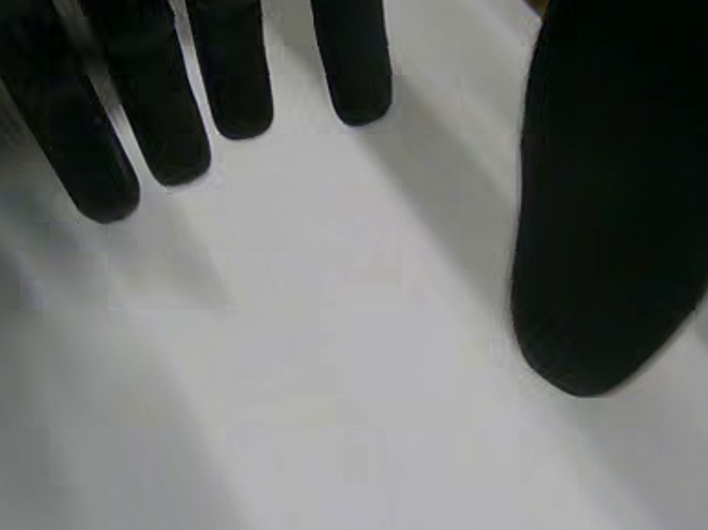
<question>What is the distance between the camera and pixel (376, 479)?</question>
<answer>The estimated depth of pixel (376, 479) from the camera is 36.8 cm.</answer>
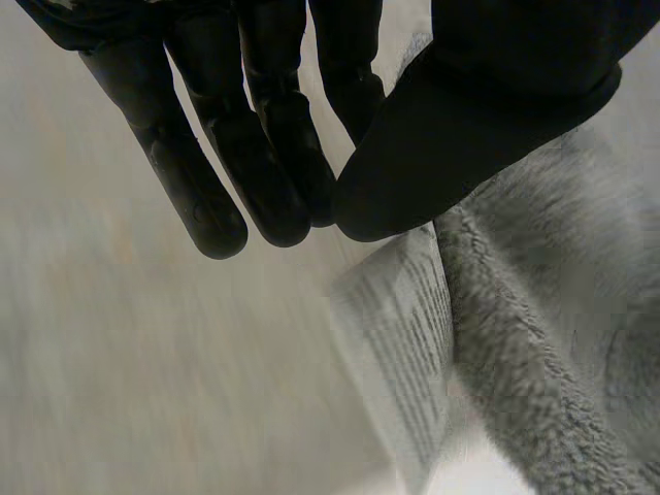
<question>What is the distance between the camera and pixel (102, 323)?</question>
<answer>The estimated depth of pixel (102, 323) from the camera is 53.9 cm.</answer>
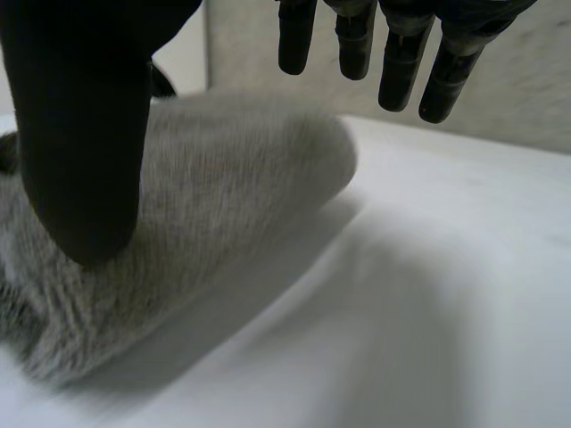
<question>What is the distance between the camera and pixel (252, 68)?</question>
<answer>The estimated depth of pixel (252, 68) from the camera is 81.3 cm.</answer>
